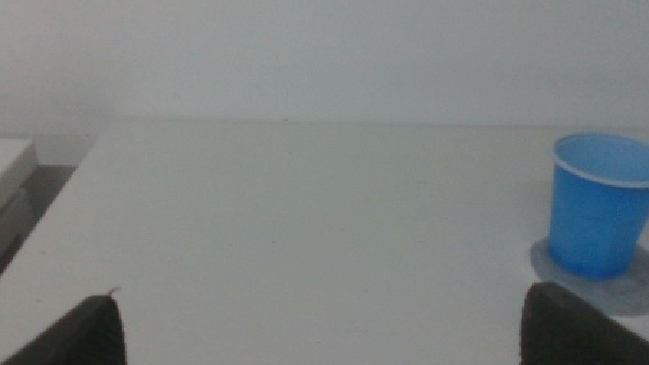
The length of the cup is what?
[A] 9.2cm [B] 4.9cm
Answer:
A
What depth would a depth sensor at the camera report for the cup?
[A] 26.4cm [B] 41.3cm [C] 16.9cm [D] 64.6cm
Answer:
B
